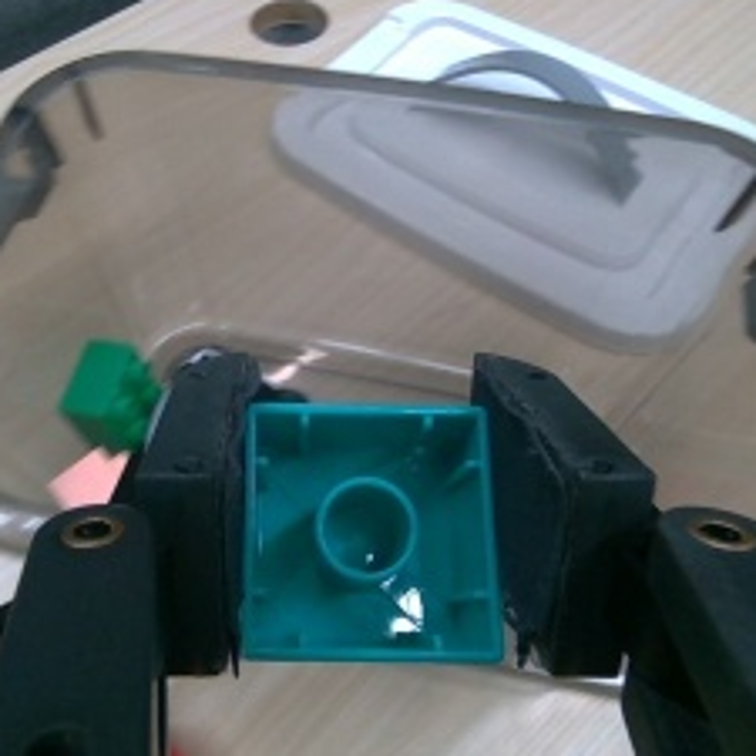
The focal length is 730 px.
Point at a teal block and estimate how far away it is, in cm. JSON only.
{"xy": [371, 532], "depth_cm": 9.3}
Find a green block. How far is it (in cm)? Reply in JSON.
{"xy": [112, 391], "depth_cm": 26.5}
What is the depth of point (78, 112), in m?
0.24
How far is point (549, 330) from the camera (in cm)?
32.7
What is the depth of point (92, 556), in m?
0.07
